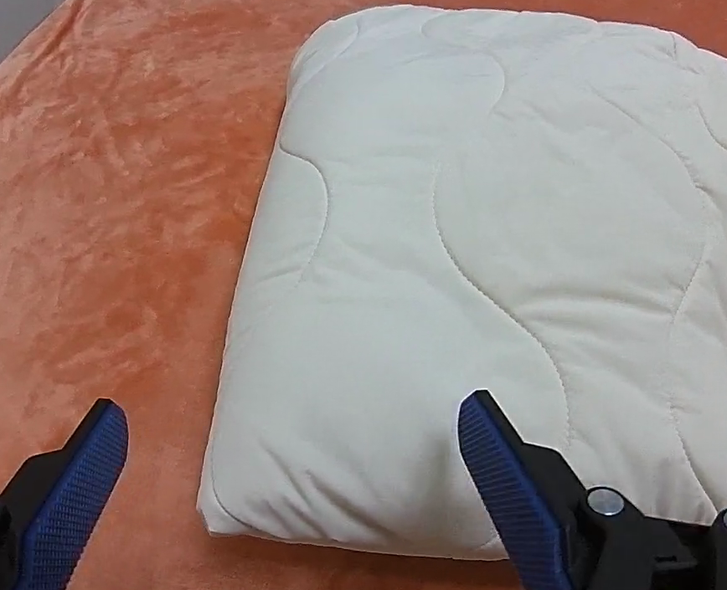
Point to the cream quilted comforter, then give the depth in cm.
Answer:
(525,253), 16.6 cm

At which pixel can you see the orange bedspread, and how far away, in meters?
(90, 186), 0.303 meters

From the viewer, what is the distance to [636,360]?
5.78 inches

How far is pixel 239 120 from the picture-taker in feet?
1.120

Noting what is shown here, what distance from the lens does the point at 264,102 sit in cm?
35.3

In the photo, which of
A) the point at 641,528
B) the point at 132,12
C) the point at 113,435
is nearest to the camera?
the point at 641,528

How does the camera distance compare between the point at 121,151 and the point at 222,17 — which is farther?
the point at 222,17

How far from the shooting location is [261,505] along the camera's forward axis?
0.475ft

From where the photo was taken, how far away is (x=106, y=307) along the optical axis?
0.259 metres

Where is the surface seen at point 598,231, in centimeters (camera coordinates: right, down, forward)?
(8.3, -2.1, 16.7)

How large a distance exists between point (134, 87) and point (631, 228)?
36.8cm

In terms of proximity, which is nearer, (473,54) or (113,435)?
(113,435)

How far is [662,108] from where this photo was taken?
0.638 feet

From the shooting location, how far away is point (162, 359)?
24.7cm

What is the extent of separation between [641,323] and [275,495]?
0.127m

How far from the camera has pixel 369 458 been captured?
0.142 metres

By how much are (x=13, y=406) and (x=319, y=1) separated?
1.422ft

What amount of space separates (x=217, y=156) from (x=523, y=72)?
8.05 inches

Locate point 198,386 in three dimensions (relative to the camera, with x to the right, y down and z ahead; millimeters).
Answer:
(-80, 46, 242)
